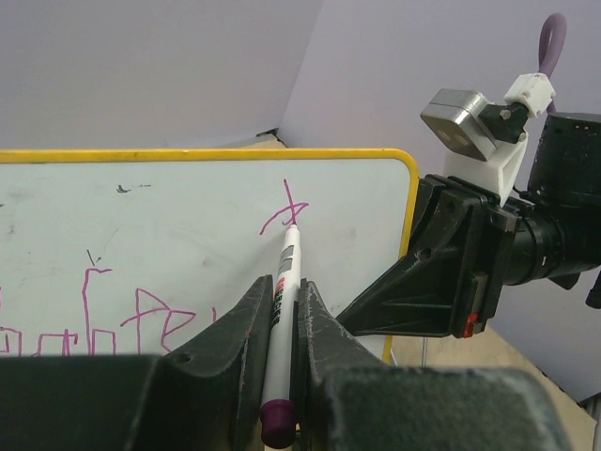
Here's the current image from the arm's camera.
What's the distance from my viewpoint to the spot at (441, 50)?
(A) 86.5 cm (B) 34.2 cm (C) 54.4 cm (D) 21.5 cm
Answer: (C)
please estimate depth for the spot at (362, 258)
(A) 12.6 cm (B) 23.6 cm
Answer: (B)
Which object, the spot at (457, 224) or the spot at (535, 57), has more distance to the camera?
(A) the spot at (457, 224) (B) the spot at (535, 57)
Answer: (B)
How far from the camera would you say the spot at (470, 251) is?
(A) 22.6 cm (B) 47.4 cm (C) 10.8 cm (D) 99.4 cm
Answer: (A)
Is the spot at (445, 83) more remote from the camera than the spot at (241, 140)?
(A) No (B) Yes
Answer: (A)
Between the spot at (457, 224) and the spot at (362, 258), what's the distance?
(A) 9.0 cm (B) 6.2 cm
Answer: (B)
